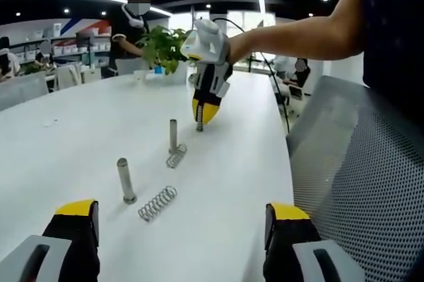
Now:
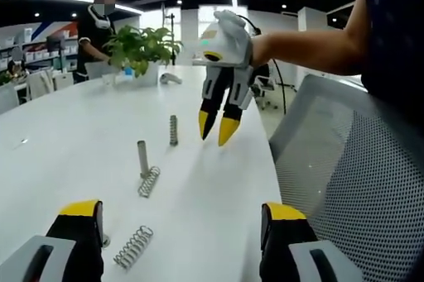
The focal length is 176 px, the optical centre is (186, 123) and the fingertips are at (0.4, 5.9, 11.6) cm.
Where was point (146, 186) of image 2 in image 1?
[173, 160]
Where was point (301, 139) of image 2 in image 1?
[314, 139]
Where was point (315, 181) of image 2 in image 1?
[324, 179]
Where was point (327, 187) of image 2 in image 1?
[333, 184]
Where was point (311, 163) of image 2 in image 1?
[322, 162]
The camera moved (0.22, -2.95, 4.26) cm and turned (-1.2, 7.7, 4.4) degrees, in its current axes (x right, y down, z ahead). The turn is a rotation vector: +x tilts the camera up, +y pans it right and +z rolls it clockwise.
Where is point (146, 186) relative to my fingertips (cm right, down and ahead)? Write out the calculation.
In image 1: (173, 160)
Lens distortion: too large to triangulate
Depth ≈ 22.8 cm
Right of the camera ≈ -5.5 cm
Down from the camera ≈ 8.7 cm
Offset = (right, down, depth) - fingertips = (-5.5, 8.7, 22.8) - (0.4, 5.9, 11.6) = (-5.9, 2.8, 11.2) cm
Between the fingers? no
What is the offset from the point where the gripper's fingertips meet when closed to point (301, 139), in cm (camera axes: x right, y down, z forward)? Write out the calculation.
In image 1: (314, 139)
Lens distortion: too large to triangulate
Depth ≈ 27.7 cm
Right of the camera ≈ 21.5 cm
Down from the camera ≈ 3.0 cm
Offset = (right, down, depth) - fingertips = (21.5, 3.0, 27.7) - (0.4, 5.9, 11.6) = (21.1, -2.9, 16.1) cm
Between the fingers? no
